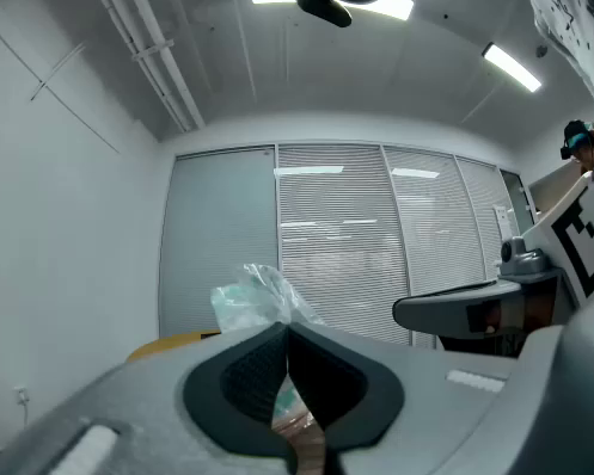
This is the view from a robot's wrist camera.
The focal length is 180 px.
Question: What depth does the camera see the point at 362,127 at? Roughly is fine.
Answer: About 184 cm.

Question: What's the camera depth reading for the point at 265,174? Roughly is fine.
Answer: About 163 cm.

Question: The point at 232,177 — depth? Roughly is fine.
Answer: About 160 cm.

